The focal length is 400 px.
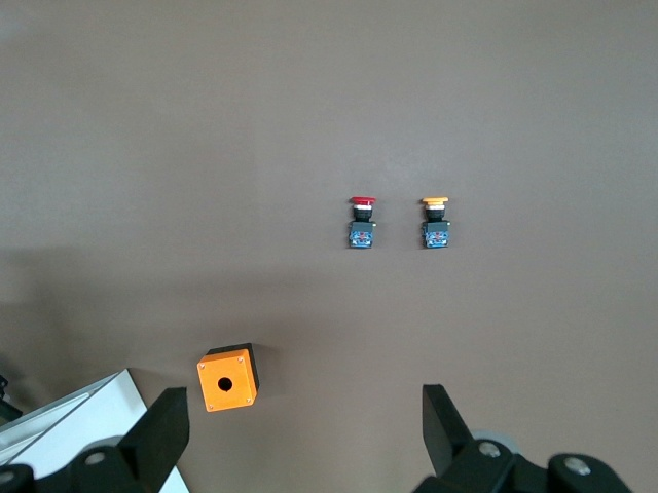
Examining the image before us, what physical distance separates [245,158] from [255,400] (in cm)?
39.3

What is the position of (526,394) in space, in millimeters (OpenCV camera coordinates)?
(325, 245, 657)

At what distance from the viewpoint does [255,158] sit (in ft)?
2.03

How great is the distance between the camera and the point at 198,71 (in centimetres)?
60.7

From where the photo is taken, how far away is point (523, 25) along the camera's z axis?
600mm

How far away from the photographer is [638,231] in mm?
631

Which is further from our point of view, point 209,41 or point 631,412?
point 631,412

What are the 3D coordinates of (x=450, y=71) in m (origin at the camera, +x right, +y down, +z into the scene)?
(0.183, -0.272, 0.607)

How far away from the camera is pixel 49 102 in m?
0.61

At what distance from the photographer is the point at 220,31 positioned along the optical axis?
23.66 inches

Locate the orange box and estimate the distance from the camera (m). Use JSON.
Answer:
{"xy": [227, 379], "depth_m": 0.599}

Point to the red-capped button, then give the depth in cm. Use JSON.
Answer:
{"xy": [360, 225], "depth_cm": 60.4}

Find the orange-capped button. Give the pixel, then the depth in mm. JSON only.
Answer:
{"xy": [434, 225], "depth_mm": 604}

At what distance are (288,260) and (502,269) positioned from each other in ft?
1.13

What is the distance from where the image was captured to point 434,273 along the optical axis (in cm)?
63.8

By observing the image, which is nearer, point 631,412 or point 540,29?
point 540,29

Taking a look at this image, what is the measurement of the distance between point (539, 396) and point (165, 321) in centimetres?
63.0

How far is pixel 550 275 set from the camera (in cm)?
63.8

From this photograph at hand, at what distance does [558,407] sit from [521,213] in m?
0.33
